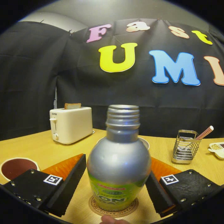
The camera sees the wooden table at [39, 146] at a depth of 13.1 inches.
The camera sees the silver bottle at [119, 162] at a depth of 3.0 inches.
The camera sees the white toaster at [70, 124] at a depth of 15.8 inches.
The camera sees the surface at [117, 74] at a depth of 25.1 inches.
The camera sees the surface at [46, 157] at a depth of 10.3 inches.
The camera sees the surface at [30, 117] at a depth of 28.3 inches.
